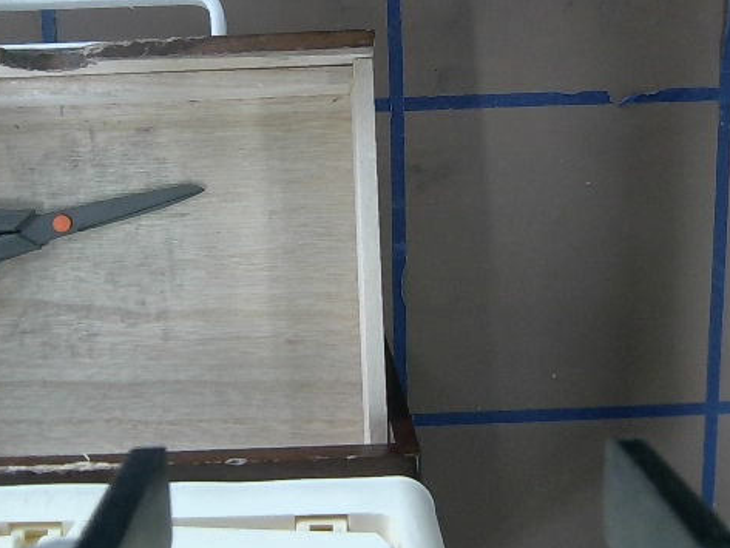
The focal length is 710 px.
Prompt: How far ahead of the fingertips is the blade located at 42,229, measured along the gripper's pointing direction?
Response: Roughly 10 in.

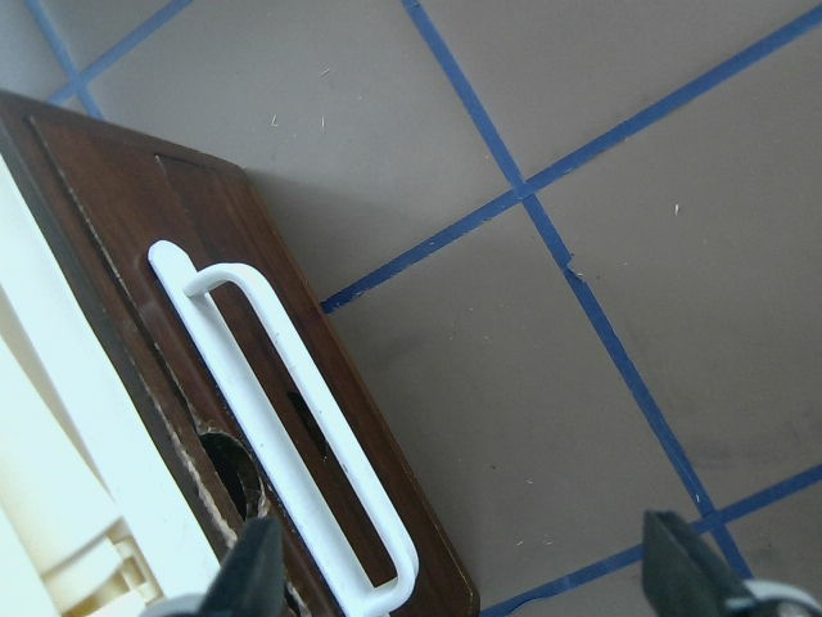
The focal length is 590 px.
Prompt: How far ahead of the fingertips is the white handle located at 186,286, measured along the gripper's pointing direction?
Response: Roughly 4 in.

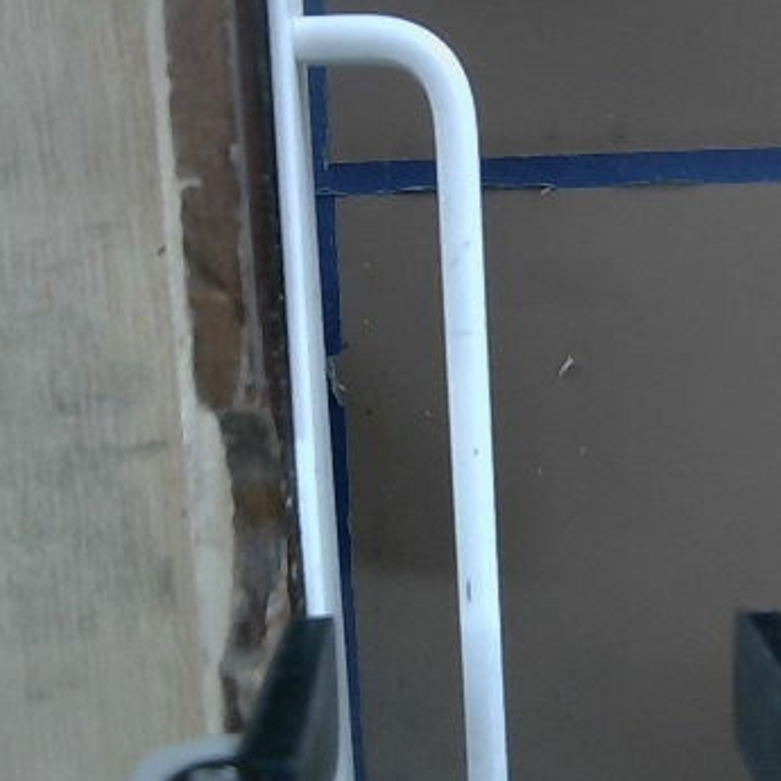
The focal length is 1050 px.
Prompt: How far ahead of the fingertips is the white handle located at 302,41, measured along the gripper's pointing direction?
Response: Roughly 1 in.

